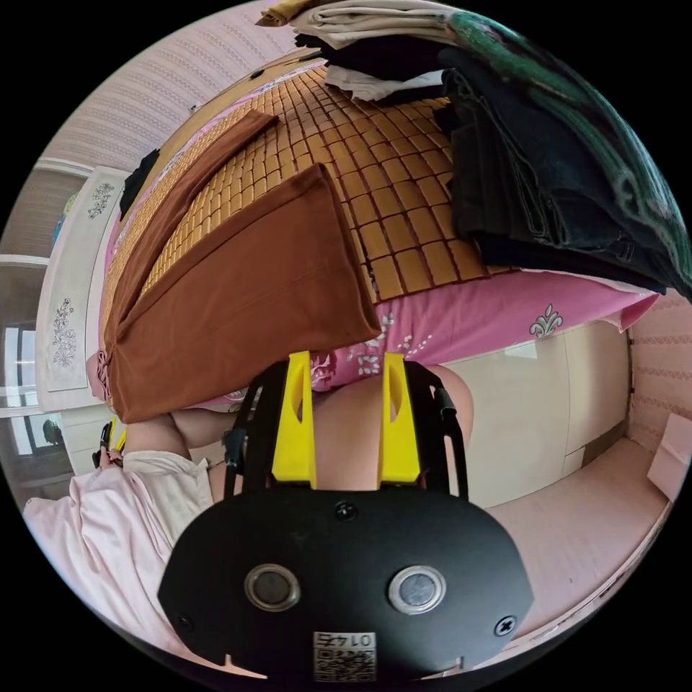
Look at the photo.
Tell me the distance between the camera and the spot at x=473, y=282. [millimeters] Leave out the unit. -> 162
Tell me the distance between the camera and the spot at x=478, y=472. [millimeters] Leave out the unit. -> 713
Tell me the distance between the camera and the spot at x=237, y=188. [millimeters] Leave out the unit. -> 257
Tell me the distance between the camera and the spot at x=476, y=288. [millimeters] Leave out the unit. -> 163
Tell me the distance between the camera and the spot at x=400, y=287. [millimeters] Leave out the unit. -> 182
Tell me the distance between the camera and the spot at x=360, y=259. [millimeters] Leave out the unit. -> 196
